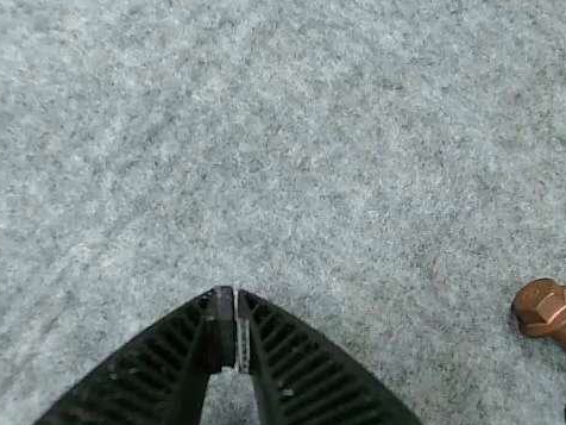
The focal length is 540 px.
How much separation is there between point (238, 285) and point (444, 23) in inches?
4.69

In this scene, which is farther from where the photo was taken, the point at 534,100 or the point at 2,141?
the point at 534,100

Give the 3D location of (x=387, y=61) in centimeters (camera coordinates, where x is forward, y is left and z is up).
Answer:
(18.6, -3.5, 5.2)

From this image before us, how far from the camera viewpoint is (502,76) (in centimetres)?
19.4

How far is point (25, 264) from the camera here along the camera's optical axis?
0.145 metres

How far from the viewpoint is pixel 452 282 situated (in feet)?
0.559

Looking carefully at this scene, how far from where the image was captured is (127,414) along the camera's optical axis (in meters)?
0.087

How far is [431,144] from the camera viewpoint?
0.181m

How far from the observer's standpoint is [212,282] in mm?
155

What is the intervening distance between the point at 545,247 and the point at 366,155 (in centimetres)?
6.5

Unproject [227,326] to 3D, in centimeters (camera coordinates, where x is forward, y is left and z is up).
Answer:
(11.7, 1.2, -2.5)

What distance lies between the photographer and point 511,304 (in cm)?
17.3

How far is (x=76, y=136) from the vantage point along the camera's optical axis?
157mm

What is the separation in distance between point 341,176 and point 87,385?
0.103 metres

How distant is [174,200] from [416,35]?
104mm

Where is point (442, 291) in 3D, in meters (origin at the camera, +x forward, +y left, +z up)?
(0.169, -0.049, -0.024)

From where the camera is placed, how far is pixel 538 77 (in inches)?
7.74

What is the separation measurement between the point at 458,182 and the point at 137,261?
0.105 meters

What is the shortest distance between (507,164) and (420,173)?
0.031 m
